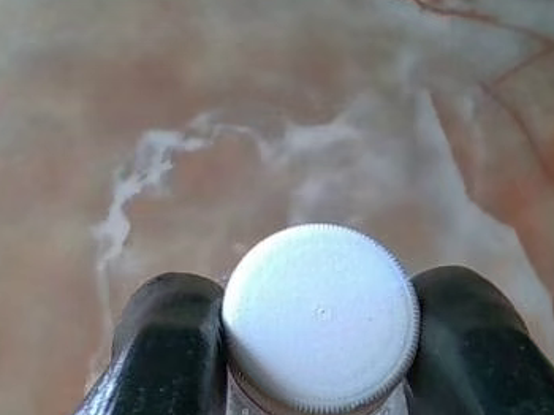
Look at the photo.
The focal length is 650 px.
camera proximity pixel <216, 404> vs pixel <315, 21>	Pixel <216, 404>
viewer distance to pixel <271, 190>	25.2cm
farther item, pixel <79, 54> vs pixel <410, 368>	Pixel <79, 54>
pixel <216, 404> distance from pixel <315, 21>	23.9cm
pixel <450, 252> z distance from camera	24.6cm
camera depth of pixel <108, 73>	27.1cm
direct distance pixel <108, 73>–pixel <450, 252>	15.6cm
pixel <79, 54> to pixel <271, 190> straight line	10.1cm
